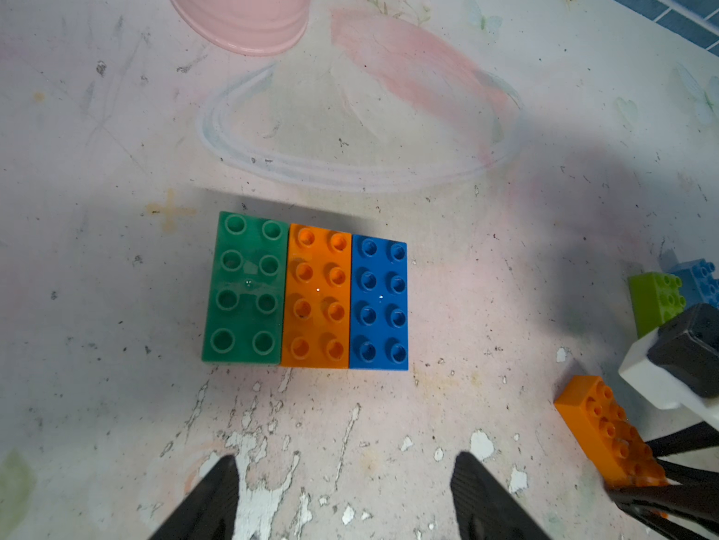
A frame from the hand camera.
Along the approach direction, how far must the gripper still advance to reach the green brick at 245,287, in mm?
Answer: Approximately 61 millimeters.
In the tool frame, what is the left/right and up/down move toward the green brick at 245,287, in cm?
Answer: Left 4.5 centimeters, then up 2.2 centimeters.
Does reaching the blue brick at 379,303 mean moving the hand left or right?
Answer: Right.
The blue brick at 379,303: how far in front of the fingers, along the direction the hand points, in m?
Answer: Approximately 0.074 meters.
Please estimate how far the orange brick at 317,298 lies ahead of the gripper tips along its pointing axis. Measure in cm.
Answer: Approximately 6.7 centimeters.
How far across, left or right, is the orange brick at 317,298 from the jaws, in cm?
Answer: Left 1.4 centimeters.
